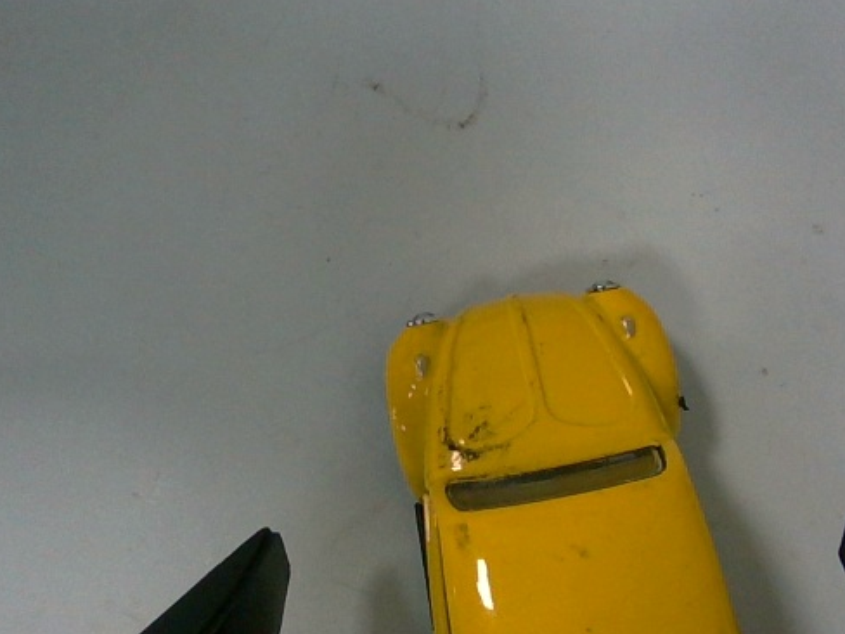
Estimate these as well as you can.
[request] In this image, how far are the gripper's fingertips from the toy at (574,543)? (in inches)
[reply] The toy at (574,543) is located 0.4in from the end effector's fingertips.
